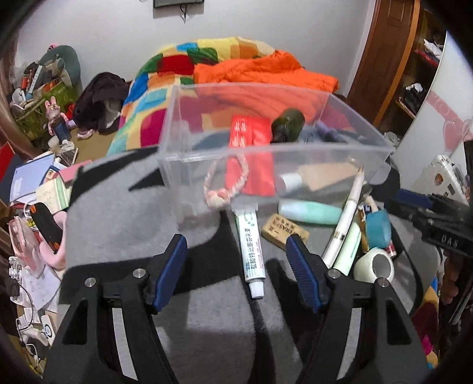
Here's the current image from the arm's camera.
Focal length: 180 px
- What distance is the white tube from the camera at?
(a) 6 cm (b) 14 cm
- b
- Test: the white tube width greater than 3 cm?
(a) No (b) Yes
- a
